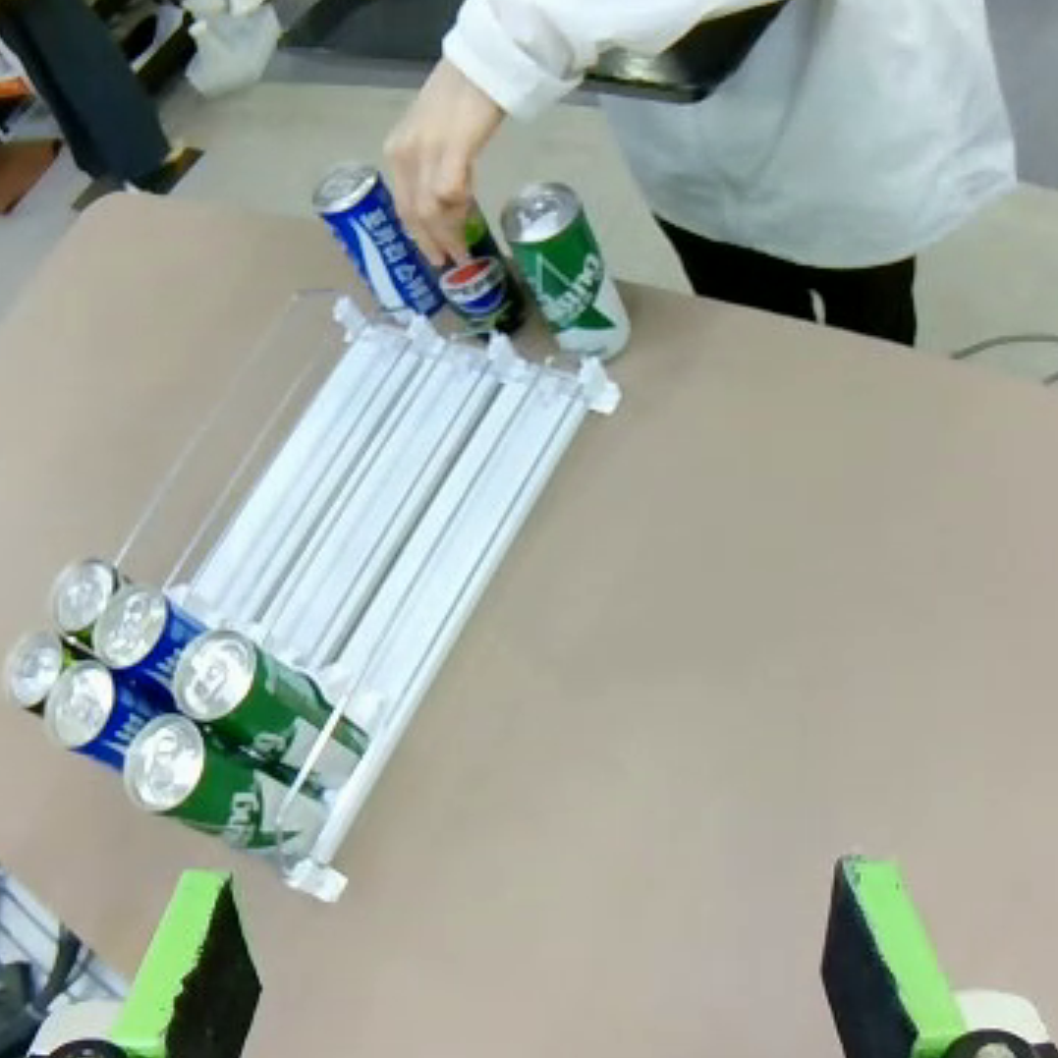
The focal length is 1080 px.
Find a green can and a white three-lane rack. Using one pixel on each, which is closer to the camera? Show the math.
Green can: at (543, 222), depth ~ 63.3 cm
White three-lane rack: at (387, 452), depth ~ 74.7 cm
Depths: 63.3 < 74.7
Closer to the camera: green can
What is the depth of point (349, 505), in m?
0.738
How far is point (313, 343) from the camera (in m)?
0.832
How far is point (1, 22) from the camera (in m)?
2.023
